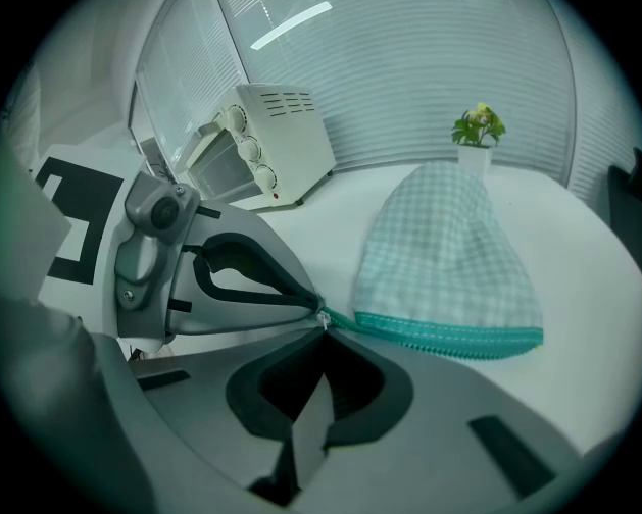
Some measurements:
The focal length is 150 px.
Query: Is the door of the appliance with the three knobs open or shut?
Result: The door looks partly open, tilted away from the front.
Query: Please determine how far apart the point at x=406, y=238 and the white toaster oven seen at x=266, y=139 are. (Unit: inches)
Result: 10.9 inches
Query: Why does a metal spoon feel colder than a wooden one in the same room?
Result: Metal conducts heat away from your hand faster than wood does.
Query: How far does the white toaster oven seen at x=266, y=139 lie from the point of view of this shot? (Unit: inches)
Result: 8.9 inches
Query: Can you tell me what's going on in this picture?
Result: A robot gripper is at the zipper end of a checkered fabric pouch on a white table, with a small oven and a potted plant behind it near window blinds.
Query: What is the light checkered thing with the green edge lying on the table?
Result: It looks like a fabric pouch with a green zipper along its edge.
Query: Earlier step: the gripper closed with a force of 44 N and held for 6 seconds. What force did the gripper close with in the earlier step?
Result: 44 N
